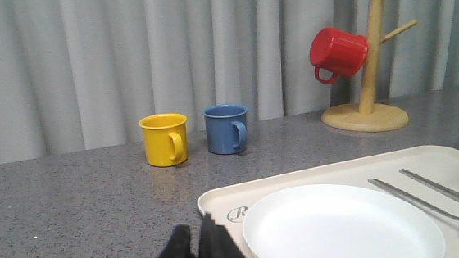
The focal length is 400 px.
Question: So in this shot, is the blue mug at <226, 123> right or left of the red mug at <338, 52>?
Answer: left

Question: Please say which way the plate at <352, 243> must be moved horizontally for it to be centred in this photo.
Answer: left

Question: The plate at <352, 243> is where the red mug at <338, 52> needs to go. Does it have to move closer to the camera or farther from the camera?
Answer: closer

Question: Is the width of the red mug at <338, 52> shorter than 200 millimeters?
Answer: yes

